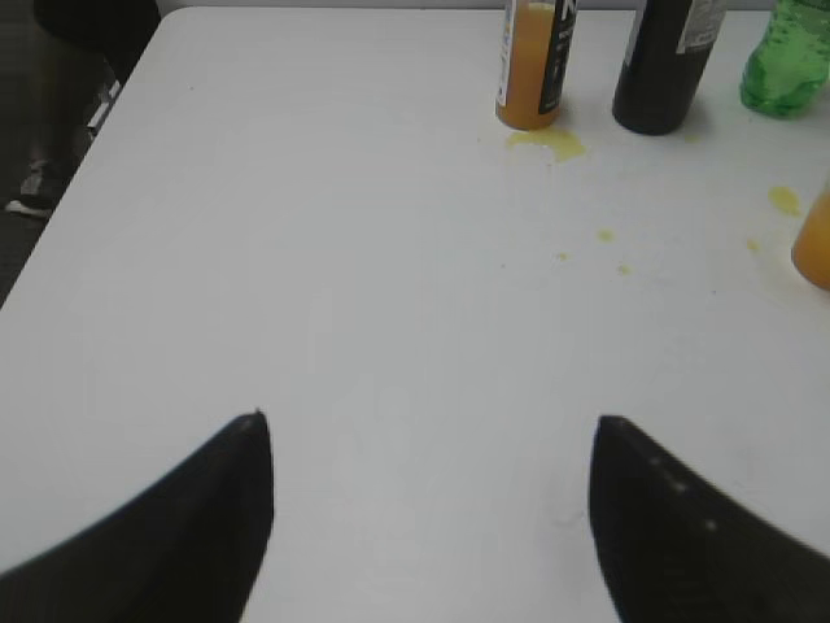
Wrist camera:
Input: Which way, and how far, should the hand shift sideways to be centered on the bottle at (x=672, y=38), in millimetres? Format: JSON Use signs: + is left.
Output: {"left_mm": -159}
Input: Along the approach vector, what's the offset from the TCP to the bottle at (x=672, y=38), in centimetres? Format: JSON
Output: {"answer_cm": 34.5}
